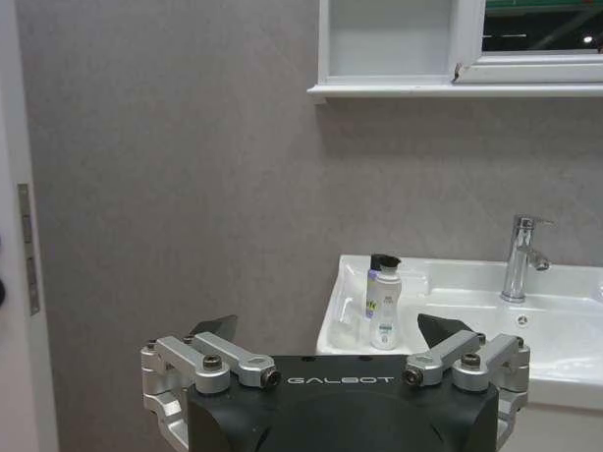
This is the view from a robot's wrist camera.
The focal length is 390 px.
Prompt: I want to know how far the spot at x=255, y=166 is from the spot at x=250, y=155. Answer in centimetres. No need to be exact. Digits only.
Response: 3

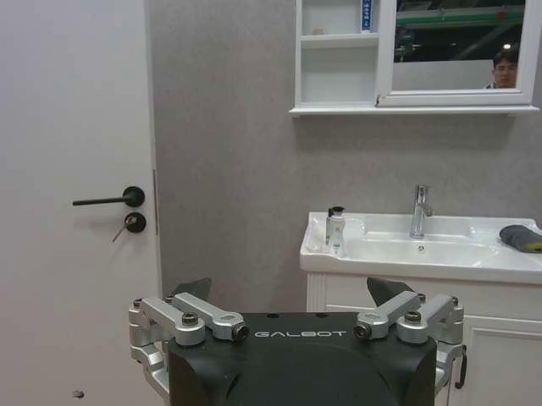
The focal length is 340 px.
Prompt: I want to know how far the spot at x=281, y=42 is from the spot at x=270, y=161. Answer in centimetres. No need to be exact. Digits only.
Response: 43

